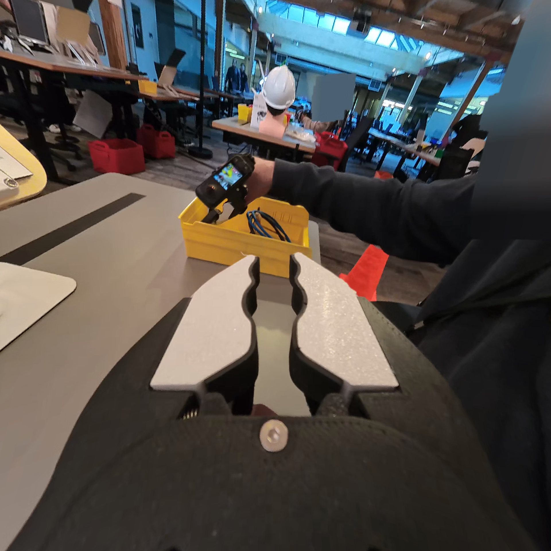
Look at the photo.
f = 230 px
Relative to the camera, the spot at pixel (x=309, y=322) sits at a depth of 82 mm.
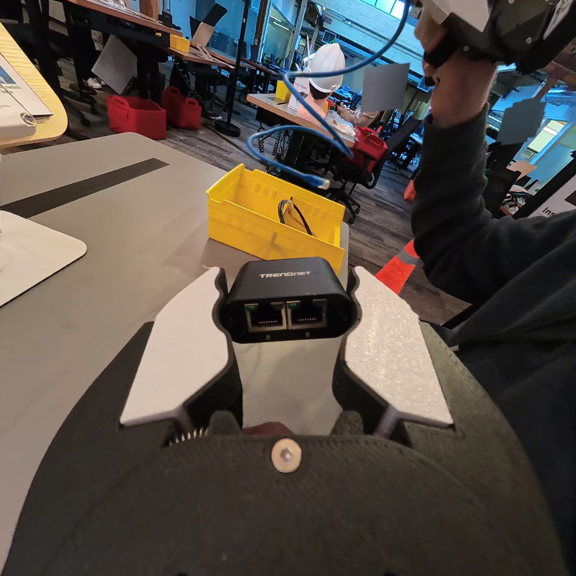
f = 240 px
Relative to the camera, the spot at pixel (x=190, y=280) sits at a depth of 417 mm.
